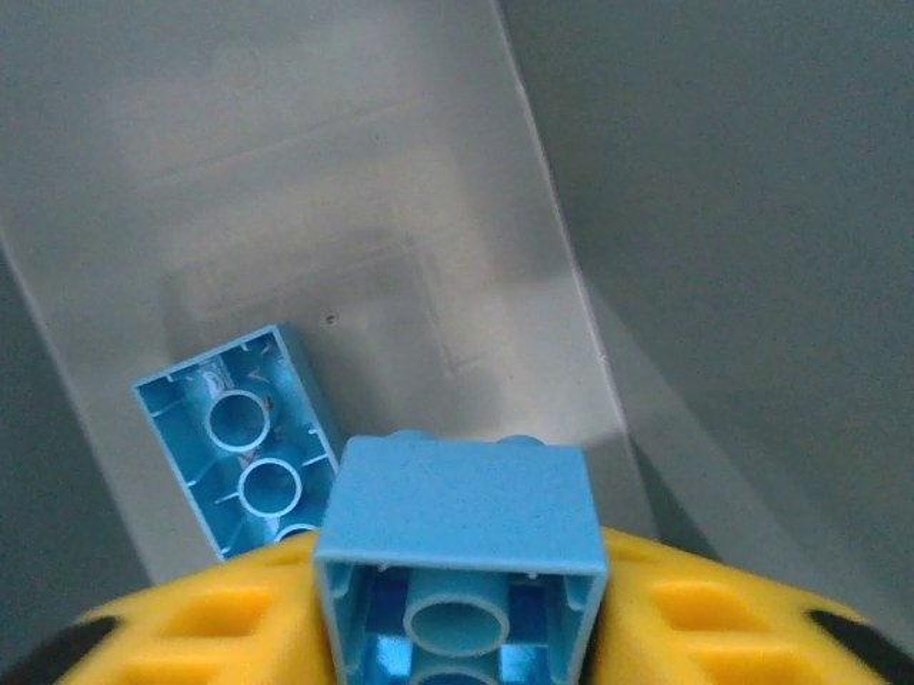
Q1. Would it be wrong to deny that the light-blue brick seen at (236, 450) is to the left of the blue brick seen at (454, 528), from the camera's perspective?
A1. yes

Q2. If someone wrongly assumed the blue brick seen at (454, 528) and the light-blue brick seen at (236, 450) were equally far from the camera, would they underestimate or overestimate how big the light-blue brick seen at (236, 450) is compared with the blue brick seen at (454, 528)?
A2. underestimate

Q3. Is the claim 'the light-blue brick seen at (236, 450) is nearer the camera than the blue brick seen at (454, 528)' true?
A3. no

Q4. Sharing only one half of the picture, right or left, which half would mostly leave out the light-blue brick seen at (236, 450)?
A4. right

